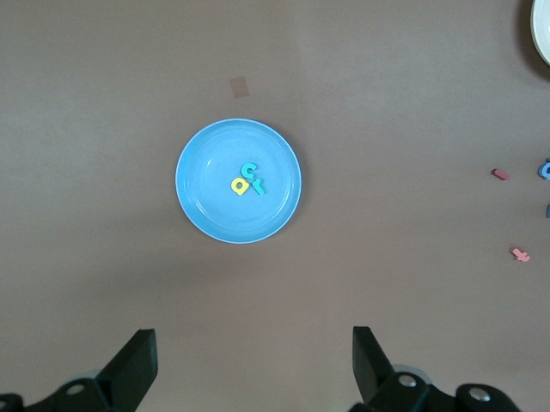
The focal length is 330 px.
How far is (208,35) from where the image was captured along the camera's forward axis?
1.645 ft

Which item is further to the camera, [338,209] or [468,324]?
[468,324]

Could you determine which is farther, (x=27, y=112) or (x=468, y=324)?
(x=468, y=324)

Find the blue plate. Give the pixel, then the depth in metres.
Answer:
(206, 207), 0.549 metres

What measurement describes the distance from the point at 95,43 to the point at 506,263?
76.6 cm

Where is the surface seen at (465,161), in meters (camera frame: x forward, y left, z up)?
(0.542, -0.308, 0.079)

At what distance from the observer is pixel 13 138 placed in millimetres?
532

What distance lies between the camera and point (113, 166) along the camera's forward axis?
1.777ft

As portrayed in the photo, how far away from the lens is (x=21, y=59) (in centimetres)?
50.8

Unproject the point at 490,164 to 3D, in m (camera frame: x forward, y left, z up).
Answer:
(0.544, -0.350, 0.075)

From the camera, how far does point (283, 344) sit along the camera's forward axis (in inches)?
24.01

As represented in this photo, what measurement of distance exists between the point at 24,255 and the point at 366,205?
59.4cm

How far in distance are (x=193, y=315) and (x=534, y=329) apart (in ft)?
2.043

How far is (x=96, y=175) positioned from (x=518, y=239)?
722mm

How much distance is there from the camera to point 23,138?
532 mm

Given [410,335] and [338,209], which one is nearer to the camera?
[338,209]

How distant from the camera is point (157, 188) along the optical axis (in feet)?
1.802

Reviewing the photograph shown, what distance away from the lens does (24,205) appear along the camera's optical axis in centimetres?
55.5
